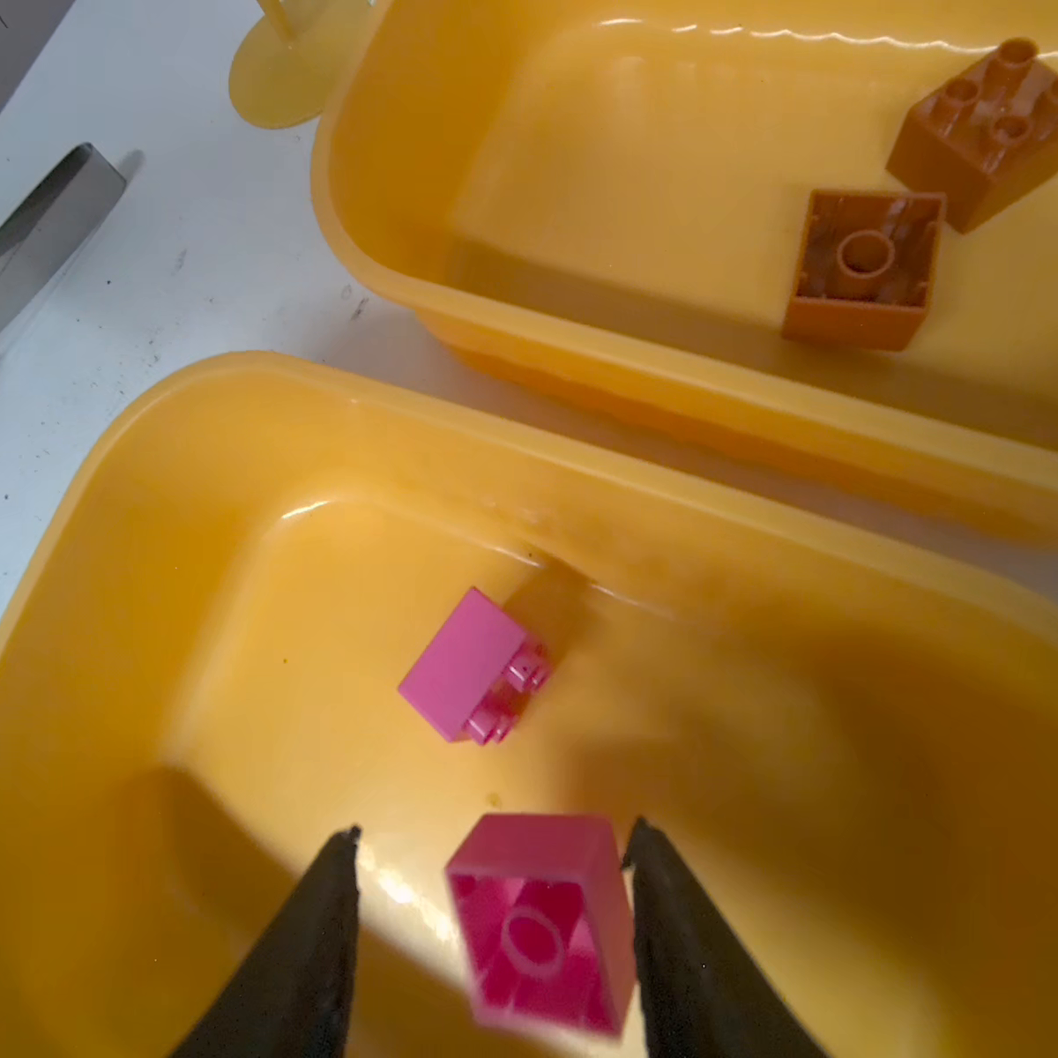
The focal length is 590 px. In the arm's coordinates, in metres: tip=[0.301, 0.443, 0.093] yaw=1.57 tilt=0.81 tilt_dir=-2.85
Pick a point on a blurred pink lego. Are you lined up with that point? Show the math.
Blurred pink lego: pixel (538, 920)
Where the gripper would land if lowered vertically: (540, 832)
Gap right in the image ≈ 0.000 m
Gap up in the image ≈ -0.015 m
Image right, in the arm's axes = (cos(yaw), sin(yaw)) = (cos(1.57), sin(1.57)) = (0.001, 1.000)
Image up, in the arm's axes = (-sin(yaw), cos(yaw)) = (-1.000, 0.001)
Move = gap right × image right + gap up × image up = 0.000 × (0.001, 1.000) + (-0.015) × (-1.000, 0.001) = (0.015, 0.000) m
Goal = tip + move = (0.301, 0.443) + (0.015, 0.000) = (0.316, 0.443) m
Length of the move = √(0.015² + 0.000²) = 0.015 m
Lined up (within 0.02 m)? 0.015 < 0.02, so yes
